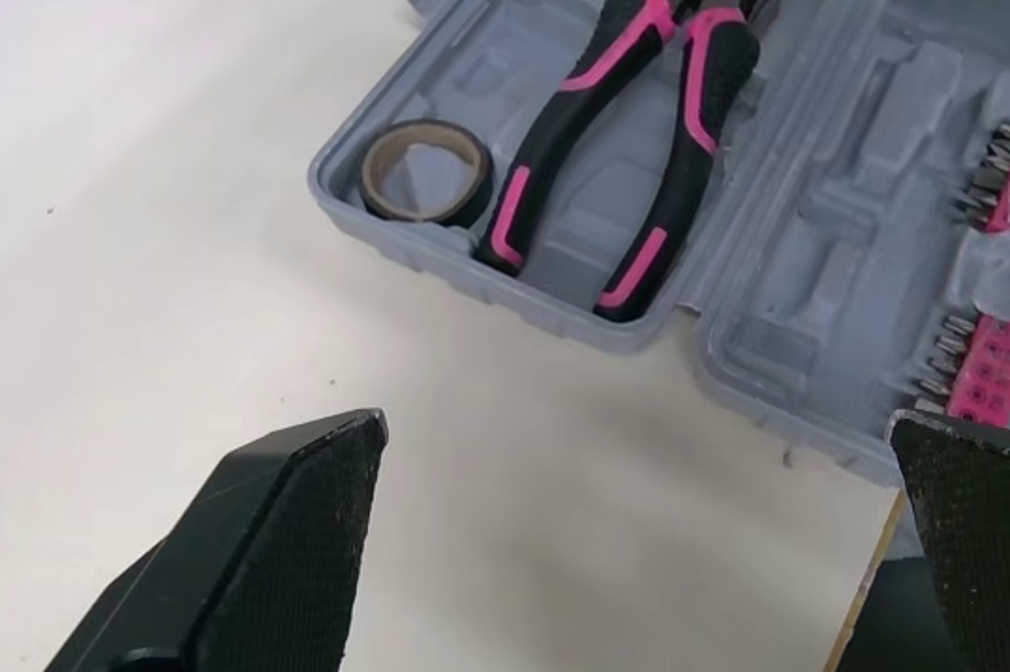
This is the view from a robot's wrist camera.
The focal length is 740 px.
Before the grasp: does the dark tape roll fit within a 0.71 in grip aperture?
No.
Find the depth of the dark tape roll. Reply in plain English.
Depth: 9.4 in.
